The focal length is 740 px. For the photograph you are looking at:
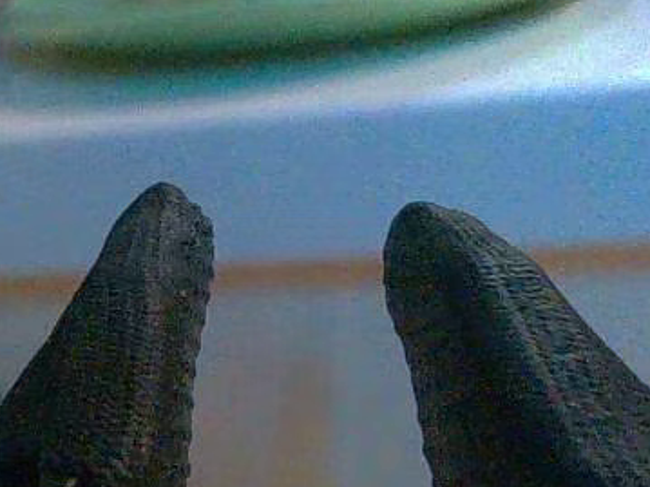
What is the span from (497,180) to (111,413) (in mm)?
118

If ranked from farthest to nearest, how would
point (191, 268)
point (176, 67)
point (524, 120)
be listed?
point (176, 67), point (524, 120), point (191, 268)

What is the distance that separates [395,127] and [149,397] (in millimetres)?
106

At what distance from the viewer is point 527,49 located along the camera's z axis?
0.18m

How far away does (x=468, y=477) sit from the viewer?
3.03 inches

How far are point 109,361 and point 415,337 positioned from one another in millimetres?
41

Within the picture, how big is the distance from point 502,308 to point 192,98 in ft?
0.38

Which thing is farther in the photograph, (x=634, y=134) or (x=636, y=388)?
(x=634, y=134)

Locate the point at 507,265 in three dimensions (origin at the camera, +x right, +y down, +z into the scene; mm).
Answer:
(19, 2, 82)

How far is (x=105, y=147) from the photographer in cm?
16.3

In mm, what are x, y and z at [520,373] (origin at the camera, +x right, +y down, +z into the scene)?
(17, 12, 70)

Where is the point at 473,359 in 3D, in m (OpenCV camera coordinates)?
(0.014, 0.011, 0.076)

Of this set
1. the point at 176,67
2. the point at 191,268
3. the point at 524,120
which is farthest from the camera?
the point at 176,67

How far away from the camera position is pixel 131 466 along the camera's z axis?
0.200 feet

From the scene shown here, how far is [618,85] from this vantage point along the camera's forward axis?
156 millimetres

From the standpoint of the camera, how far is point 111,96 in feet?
0.59

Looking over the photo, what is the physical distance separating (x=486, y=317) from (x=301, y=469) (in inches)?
6.25

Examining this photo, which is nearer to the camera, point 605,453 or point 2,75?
point 605,453

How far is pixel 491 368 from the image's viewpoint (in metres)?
0.07

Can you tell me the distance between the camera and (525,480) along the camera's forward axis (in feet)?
0.22

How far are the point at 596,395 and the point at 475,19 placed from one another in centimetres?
15.9

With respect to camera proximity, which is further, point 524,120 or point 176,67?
point 176,67

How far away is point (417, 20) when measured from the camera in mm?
187
